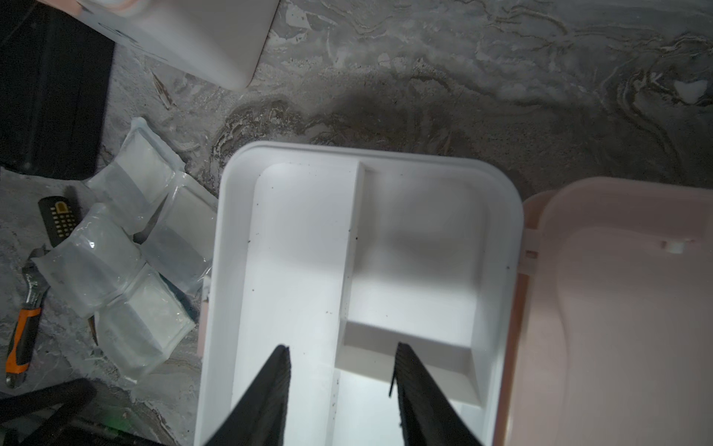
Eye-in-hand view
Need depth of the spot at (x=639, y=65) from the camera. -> 217mm
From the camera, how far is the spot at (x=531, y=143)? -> 232mm
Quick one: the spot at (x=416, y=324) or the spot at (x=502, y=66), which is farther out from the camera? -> the spot at (x=502, y=66)
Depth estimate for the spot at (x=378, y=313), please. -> 149mm
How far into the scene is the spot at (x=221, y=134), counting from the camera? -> 293mm
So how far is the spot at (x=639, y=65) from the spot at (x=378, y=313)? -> 304mm
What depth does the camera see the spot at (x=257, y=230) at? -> 167mm
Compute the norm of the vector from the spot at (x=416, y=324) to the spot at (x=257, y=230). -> 114mm
